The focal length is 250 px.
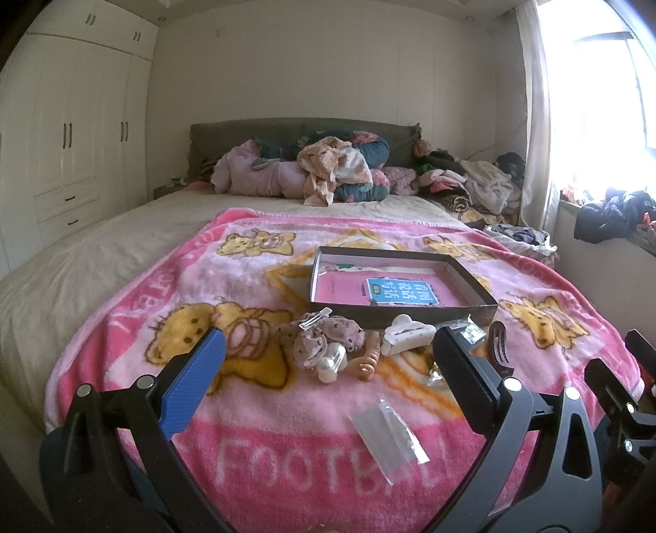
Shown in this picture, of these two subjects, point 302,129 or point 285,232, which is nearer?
point 285,232

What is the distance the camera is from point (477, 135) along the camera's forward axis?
6.715 feet

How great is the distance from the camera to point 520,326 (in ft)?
1.042

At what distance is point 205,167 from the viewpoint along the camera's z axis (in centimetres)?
190.9

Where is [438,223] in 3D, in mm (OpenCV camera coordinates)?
(483, -163, 1021)

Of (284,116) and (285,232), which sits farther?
(284,116)

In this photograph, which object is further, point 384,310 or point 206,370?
point 384,310

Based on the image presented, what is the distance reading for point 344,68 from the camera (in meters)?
1.895

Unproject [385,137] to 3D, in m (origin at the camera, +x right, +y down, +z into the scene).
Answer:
(0.516, -1.102, 2.018)

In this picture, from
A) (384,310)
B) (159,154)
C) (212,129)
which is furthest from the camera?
(159,154)

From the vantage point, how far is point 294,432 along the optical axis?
0.196m

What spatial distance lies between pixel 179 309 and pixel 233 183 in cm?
134.6

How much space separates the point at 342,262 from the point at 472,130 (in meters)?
2.494

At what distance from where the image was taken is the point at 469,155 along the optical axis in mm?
2132

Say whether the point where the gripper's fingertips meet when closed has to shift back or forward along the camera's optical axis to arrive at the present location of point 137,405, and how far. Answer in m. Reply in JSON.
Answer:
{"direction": "back", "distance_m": 0.080}

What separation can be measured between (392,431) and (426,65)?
2.839 meters

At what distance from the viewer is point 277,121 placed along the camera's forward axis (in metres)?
1.988

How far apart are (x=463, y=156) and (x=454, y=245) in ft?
6.536

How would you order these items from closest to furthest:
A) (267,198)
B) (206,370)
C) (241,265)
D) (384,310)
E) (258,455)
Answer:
(206,370)
(258,455)
(384,310)
(241,265)
(267,198)

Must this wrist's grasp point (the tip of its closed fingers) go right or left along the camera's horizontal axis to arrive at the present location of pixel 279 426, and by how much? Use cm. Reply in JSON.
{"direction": "left", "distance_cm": 4.6}

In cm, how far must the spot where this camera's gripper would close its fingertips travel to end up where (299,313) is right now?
25.2

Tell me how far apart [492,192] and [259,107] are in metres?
2.157

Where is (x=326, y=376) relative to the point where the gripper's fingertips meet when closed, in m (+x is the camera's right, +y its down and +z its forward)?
(0.000, 0.087, 0.116)

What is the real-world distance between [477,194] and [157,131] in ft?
10.309

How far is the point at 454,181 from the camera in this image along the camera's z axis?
160.6cm

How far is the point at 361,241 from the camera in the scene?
2.284 ft

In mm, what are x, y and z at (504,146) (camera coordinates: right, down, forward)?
(1714, -1105, 1807)
